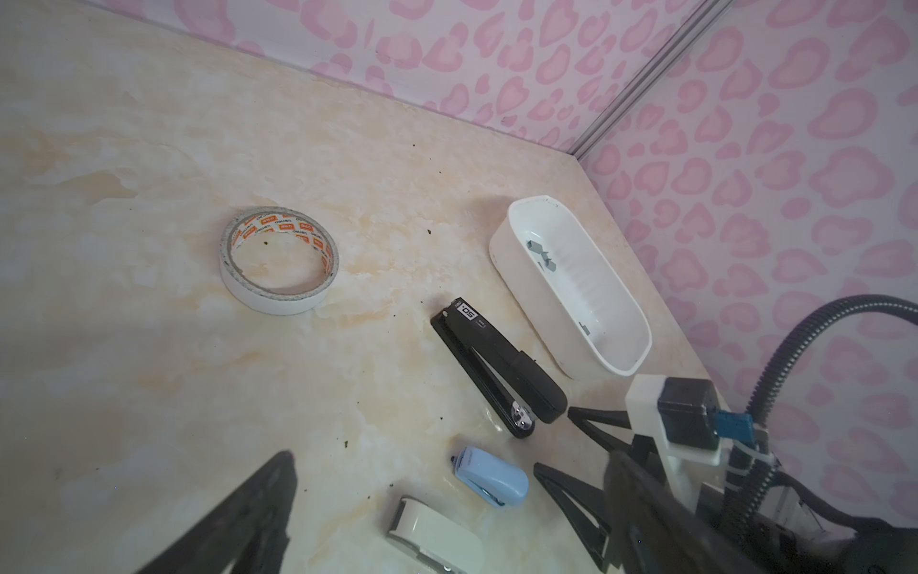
### If this photo were placed immediately to the left of another photo, would the tape @ x=278, y=263 be closer to the join than to this photo's outer edge?
no

### Does the tape @ x=278, y=263 appear somewhere other than left of the photo's centre?
no

